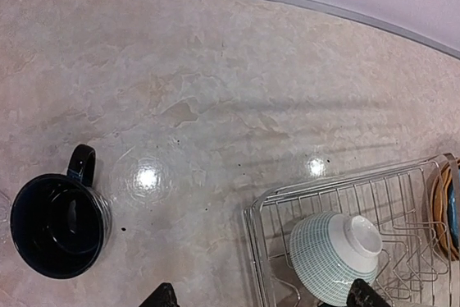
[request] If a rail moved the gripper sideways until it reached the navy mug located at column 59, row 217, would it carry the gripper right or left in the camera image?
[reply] Left
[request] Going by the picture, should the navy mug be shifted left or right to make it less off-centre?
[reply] Right
